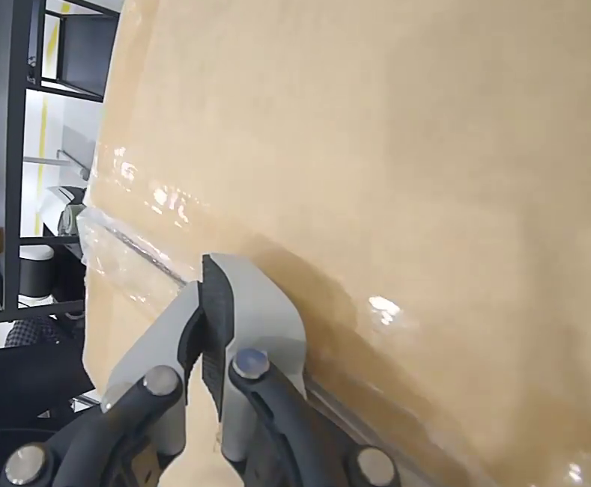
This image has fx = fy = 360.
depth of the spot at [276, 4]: 10.7 cm
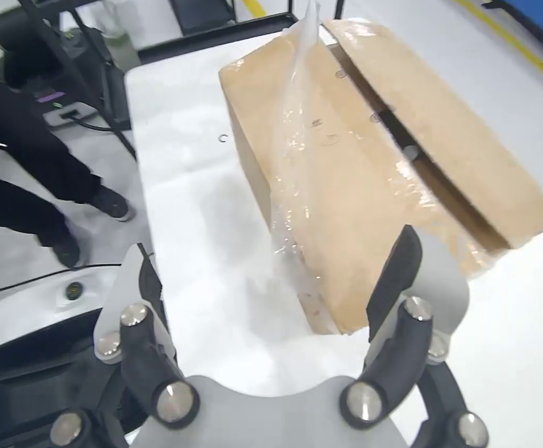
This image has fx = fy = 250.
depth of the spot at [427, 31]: 168.8 cm
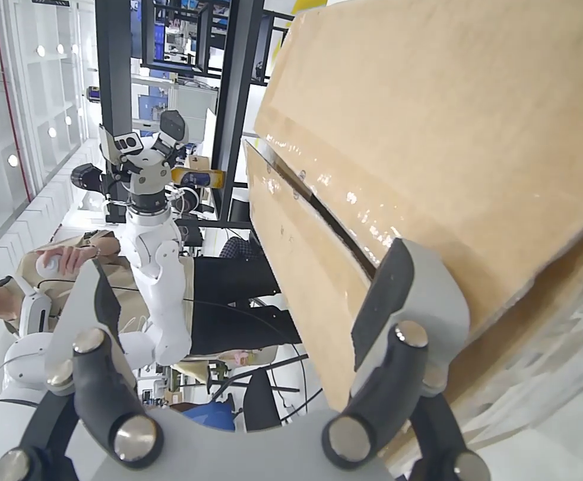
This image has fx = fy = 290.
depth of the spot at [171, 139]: 42.1 cm
